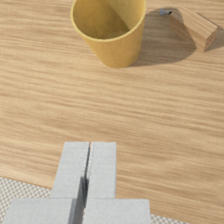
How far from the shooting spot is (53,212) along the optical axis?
0.279 ft

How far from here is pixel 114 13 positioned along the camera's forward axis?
0.385m

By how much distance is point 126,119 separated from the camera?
1.219ft

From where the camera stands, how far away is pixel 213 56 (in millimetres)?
379

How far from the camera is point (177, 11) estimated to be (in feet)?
1.228

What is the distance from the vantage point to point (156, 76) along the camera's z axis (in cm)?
38.5

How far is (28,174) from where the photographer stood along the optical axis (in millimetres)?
370
